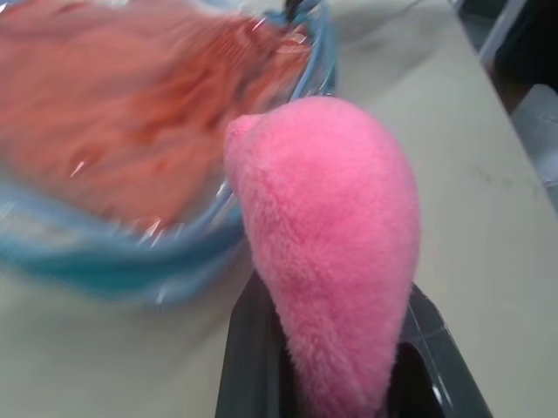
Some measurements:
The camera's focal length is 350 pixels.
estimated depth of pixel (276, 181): 5.6 centimetres
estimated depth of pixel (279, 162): 5.8 centimetres
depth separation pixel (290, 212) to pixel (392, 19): 27.3 centimetres
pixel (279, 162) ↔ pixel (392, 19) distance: 34.0 centimetres
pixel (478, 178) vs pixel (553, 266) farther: Pixel (478, 178)
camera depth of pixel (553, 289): 15.1 centimetres
